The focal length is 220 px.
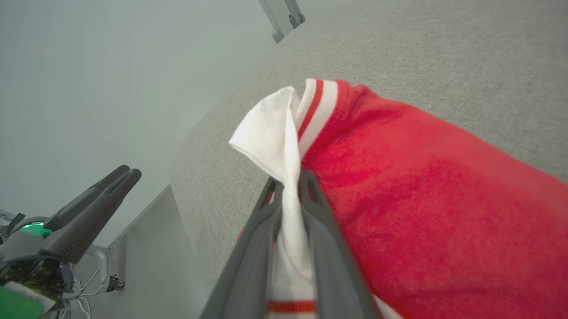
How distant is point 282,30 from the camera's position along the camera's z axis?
82.1 centimetres

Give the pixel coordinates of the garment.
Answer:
(421,186)

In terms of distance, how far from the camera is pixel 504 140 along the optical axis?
5.21 inches

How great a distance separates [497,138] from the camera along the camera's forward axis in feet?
0.440
